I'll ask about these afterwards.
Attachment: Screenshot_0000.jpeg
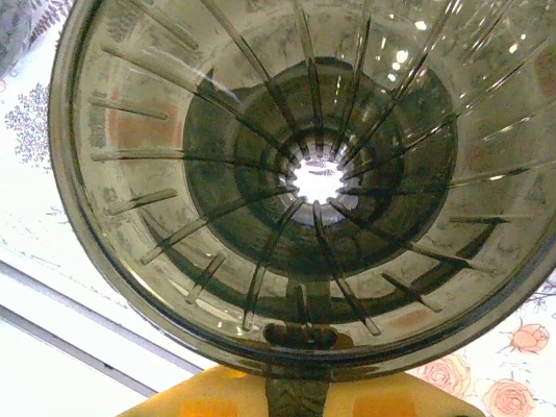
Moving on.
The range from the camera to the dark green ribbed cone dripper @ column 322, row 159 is 0.18 metres.
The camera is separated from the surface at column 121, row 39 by 0.10 metres.
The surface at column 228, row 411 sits 0.07 metres from the camera.
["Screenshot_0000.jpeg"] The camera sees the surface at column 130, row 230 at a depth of 0.09 metres.
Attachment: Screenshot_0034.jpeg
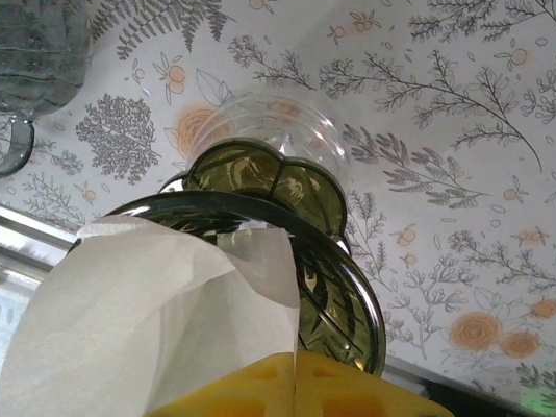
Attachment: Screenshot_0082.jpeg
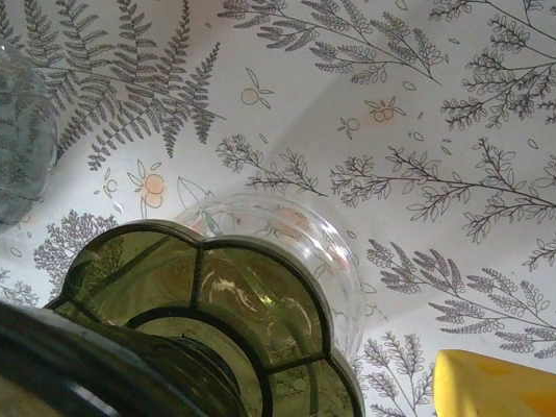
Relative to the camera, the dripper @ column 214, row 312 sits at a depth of 0.11 metres.
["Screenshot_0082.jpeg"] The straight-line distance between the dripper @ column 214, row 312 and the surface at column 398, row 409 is 0.14 metres.
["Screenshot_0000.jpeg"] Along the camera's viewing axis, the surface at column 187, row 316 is 0.08 metres out.
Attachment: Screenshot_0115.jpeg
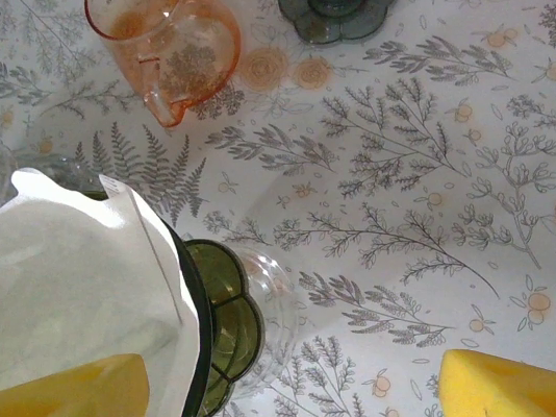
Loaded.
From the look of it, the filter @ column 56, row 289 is 0.14 metres from the camera.
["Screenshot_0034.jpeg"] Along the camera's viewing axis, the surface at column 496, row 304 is 0.31 metres out.
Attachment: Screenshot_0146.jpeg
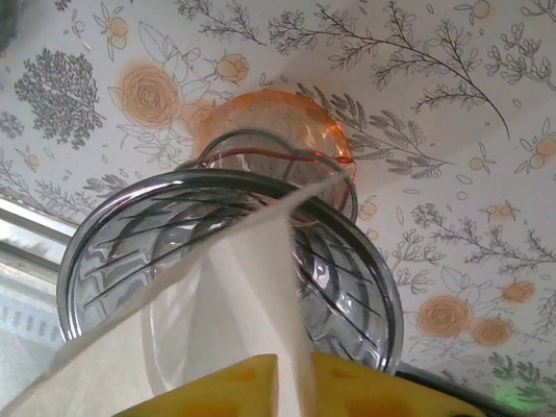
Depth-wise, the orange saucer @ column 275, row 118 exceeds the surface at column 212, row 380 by 0.18 metres.
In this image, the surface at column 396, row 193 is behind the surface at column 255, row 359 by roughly 0.18 metres.
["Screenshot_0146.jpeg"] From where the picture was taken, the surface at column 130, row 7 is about 0.24 metres away.
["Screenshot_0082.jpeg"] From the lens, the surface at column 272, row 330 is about 0.11 metres away.
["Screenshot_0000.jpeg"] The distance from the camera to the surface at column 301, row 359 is 0.07 metres.
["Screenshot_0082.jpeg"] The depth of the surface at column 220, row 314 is 0.11 metres.
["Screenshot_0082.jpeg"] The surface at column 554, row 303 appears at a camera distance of 0.18 metres.
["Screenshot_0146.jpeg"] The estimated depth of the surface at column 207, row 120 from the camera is 0.26 metres.
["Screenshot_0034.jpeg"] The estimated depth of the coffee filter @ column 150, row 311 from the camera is 0.10 metres.
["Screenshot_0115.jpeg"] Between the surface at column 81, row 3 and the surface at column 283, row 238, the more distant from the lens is the surface at column 81, row 3.
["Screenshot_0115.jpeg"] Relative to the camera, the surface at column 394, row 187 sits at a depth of 0.29 metres.
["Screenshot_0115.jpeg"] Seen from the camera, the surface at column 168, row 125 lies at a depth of 0.35 metres.
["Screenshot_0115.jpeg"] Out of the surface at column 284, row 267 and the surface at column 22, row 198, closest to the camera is the surface at column 22, row 198.
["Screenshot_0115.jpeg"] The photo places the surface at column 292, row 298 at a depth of 0.30 metres.
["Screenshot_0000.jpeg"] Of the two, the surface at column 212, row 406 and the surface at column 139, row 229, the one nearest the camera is the surface at column 212, row 406.
